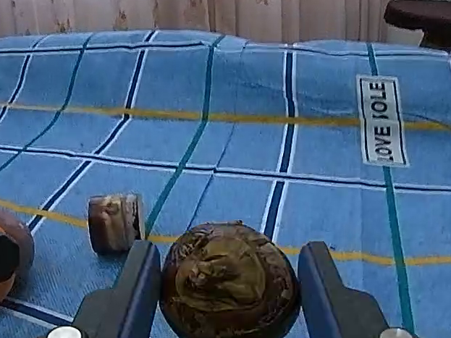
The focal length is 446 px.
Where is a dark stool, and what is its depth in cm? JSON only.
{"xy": [446, 21], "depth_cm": 173.3}
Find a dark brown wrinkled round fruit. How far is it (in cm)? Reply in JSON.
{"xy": [230, 295], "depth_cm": 10.8}
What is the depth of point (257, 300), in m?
0.108
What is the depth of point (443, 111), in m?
0.348
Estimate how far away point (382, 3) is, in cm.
229.5
